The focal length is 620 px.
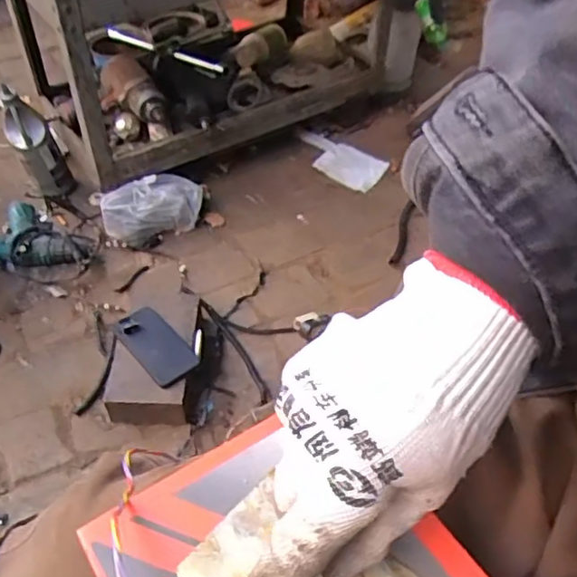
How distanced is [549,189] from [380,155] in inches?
45.29

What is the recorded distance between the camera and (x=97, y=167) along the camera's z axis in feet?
3.56

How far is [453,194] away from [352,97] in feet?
3.77

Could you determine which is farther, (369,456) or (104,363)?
(104,363)

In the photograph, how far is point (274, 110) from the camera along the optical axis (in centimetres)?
126.9

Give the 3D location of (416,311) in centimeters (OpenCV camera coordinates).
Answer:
(5.4, 1.0, 26.9)

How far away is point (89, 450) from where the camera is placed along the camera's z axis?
0.87 m

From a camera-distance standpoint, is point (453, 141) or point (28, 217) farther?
point (28, 217)

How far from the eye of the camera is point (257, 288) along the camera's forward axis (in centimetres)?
110.7

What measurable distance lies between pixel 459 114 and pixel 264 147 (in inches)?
39.20

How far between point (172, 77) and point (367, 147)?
43.2 cm

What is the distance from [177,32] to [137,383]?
814 millimetres

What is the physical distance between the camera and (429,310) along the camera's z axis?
0.26m

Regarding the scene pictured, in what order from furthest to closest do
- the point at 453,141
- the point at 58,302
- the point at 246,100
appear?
the point at 246,100 > the point at 58,302 > the point at 453,141

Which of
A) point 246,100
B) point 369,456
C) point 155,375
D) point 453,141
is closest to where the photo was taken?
point 369,456

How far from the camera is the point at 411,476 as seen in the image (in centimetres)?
23.0

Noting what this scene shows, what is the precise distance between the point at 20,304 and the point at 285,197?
1.757 feet

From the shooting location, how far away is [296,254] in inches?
45.95

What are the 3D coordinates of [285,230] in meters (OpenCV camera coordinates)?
(-0.006, -0.107, 1.170)

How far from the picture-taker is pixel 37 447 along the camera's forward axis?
2.853ft

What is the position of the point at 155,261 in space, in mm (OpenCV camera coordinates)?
(-242, -49, 1122)

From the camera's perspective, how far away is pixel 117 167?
43.67 inches
